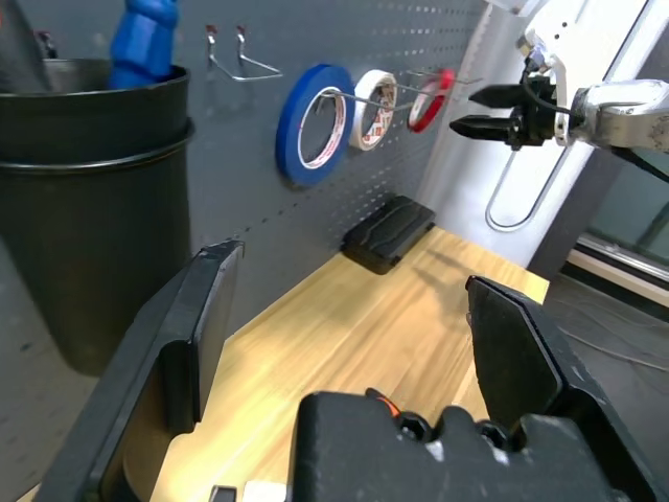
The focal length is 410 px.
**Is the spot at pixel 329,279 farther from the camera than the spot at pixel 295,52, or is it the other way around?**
The spot at pixel 329,279

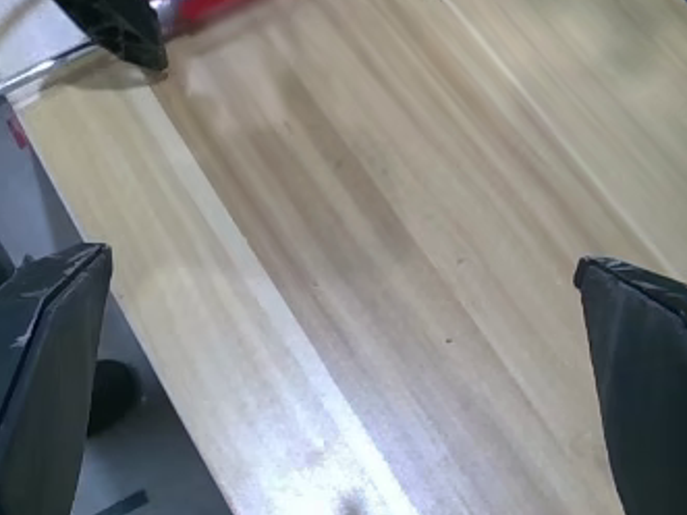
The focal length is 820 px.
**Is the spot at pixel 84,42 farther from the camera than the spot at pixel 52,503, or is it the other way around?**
The spot at pixel 84,42

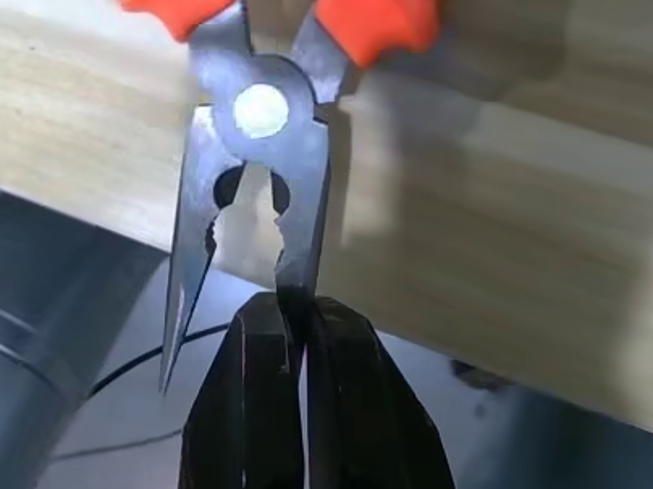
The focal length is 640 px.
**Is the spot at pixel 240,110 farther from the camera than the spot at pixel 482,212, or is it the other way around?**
The spot at pixel 482,212

